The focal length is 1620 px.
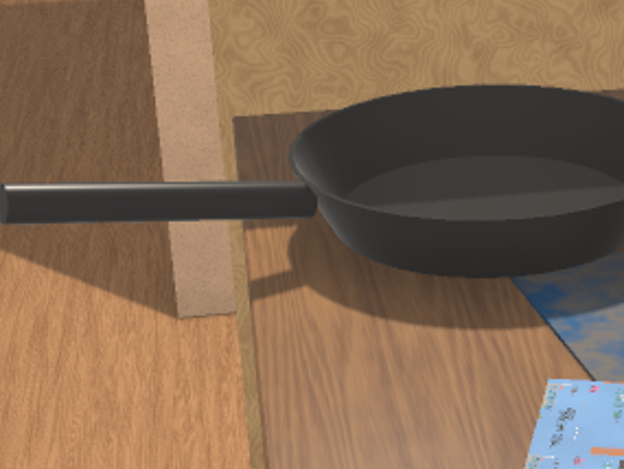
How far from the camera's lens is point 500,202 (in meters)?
1.000

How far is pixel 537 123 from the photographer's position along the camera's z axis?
1.073 m

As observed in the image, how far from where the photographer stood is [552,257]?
2.949ft

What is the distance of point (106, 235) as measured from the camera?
2.742 m

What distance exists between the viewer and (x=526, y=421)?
76.1 cm

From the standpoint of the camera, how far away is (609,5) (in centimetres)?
124.4
